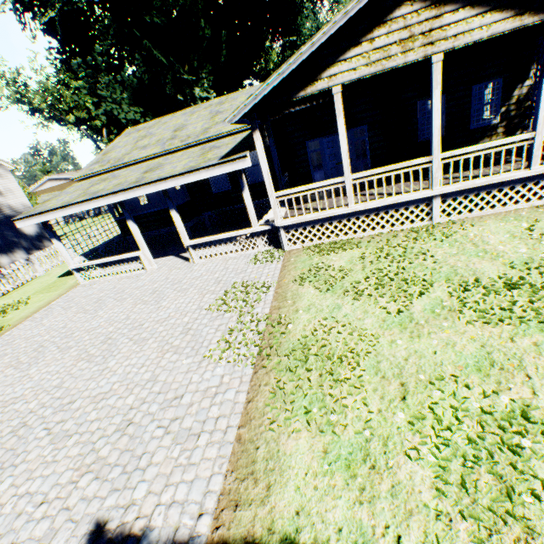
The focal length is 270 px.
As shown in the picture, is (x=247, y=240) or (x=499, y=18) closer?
(x=499, y=18)

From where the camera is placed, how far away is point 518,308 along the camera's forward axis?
15.6 feet

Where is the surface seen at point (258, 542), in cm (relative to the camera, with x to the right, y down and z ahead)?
(-14, 284, 286)

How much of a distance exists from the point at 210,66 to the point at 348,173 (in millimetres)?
34243

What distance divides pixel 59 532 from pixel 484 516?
4890mm

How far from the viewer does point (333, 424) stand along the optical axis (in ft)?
12.4

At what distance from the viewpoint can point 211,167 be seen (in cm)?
888

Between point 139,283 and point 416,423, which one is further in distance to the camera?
point 139,283

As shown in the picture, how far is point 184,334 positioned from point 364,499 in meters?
5.02

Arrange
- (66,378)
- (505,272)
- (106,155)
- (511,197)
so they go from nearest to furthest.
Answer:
(505,272) → (66,378) → (511,197) → (106,155)

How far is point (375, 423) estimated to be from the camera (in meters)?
3.64

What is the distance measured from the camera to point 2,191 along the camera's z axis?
817 inches

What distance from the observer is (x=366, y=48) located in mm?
7000

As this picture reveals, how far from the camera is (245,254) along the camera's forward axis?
35.1 ft

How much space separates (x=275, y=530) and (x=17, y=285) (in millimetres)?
19862

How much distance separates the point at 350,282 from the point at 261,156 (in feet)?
15.9

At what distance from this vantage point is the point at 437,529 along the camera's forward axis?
2.61m

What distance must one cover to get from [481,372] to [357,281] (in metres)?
3.24

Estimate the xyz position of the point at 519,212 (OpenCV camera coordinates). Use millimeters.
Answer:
(7309, -1768, 8023)

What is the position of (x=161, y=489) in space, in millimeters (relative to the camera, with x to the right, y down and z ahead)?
(-1453, 2866, 3590)

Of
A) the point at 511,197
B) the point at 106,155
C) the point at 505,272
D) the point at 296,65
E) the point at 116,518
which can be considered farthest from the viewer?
the point at 106,155

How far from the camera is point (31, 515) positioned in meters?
3.72

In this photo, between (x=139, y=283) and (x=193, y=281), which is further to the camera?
(x=139, y=283)
